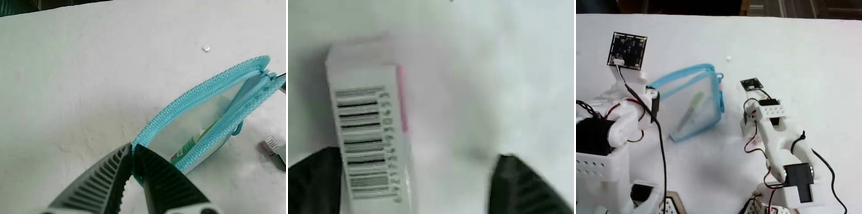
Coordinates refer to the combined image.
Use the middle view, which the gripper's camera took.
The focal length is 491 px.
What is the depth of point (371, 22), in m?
0.121
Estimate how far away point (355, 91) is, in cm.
11.7
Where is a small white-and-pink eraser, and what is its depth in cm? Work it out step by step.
Position in the image: (373, 156)
Edges: (343, 163), (411, 155)
Size in pixels = sqrt((411 - 343)^2 + (163 - 155)^2) = 68 px
Real size: about 1.7 cm
Distance = focal length * real size / size in pixels = 491 * 1.7 / 68 = 12.3 cm
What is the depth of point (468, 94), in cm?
12.9
